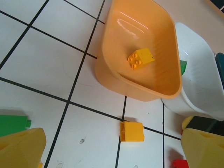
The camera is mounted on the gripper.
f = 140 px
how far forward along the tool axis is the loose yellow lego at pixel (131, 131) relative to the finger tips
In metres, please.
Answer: 0.101 m.
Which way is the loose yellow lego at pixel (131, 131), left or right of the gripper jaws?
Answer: Right.
